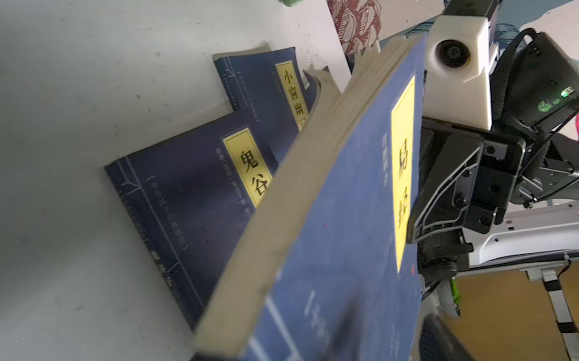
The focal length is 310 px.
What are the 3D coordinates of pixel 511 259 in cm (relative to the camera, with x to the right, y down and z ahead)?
(33.5, 11.1, 43.4)

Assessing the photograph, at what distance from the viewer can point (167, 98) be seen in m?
0.23

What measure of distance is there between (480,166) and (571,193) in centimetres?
18.5

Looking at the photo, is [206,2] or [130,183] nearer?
[130,183]

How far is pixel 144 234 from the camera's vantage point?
0.20 metres

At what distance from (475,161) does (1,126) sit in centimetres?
25.6

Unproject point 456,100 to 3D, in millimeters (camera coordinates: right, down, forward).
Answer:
(116, -52, 196)

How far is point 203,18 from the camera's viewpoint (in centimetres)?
28.5

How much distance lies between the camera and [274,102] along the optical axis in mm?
340

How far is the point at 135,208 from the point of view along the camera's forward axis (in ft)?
0.63

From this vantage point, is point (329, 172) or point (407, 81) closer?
point (329, 172)

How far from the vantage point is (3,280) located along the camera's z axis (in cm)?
14.7

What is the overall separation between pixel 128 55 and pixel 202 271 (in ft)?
0.47

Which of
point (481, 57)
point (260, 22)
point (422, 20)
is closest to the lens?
point (481, 57)

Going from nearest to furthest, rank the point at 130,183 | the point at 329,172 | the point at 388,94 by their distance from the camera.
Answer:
1. the point at 329,172
2. the point at 388,94
3. the point at 130,183

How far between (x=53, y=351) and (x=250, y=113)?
0.20m

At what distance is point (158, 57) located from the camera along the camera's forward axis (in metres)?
0.23

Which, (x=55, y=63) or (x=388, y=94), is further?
(x=55, y=63)

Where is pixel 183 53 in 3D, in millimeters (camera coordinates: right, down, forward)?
(-85, -98, 256)

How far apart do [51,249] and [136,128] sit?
0.08m

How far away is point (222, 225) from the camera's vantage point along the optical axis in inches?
9.59

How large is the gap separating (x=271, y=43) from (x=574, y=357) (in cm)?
91.9

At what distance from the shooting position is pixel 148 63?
226 mm
